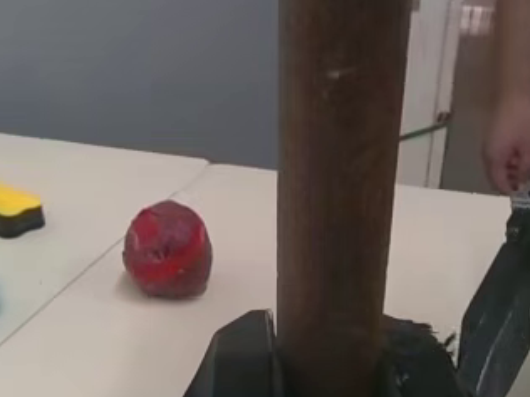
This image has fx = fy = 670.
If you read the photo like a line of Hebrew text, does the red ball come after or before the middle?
after

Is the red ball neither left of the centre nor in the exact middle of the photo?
no

